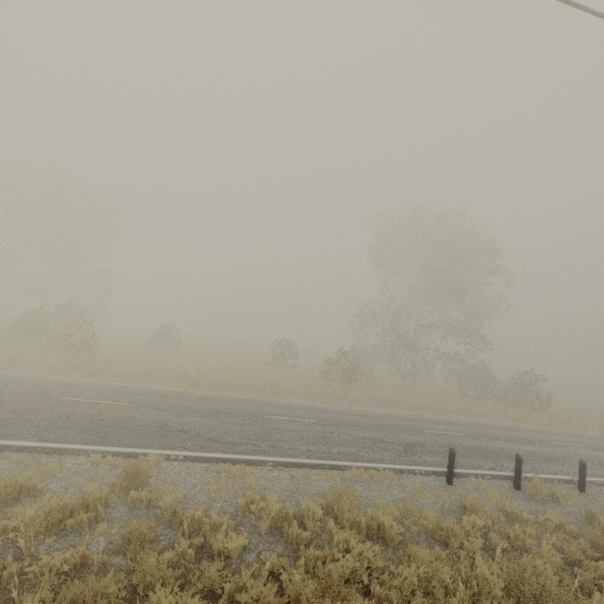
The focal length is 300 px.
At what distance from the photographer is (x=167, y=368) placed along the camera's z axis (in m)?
19.3

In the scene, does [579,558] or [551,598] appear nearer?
[551,598]

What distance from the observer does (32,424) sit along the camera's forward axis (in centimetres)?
854

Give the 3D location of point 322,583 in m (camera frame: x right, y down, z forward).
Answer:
(0.31, 4.25, 4.56)

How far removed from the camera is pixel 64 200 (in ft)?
114

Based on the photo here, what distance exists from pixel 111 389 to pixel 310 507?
36.3 feet

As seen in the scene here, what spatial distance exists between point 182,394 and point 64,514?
29.0 ft

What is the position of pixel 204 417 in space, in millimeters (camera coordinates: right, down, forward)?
(-3606, 4268, 11148)

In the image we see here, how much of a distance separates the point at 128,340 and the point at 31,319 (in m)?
11.3

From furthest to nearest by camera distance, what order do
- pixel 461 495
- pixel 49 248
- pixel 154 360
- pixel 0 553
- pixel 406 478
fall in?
1. pixel 49 248
2. pixel 154 360
3. pixel 406 478
4. pixel 461 495
5. pixel 0 553

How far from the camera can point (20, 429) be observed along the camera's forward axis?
8.12 metres

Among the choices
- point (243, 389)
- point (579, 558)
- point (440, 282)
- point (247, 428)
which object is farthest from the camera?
point (440, 282)

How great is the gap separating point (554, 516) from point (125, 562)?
933 cm

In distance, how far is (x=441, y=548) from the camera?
244 inches

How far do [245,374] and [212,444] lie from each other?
44.7 feet

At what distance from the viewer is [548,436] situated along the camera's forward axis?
1672 centimetres

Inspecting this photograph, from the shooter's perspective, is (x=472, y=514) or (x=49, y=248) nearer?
(x=472, y=514)

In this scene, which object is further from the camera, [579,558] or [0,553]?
[579,558]

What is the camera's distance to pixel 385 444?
11367 millimetres

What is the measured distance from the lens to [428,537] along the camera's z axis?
21.3 ft

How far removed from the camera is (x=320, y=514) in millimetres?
5918
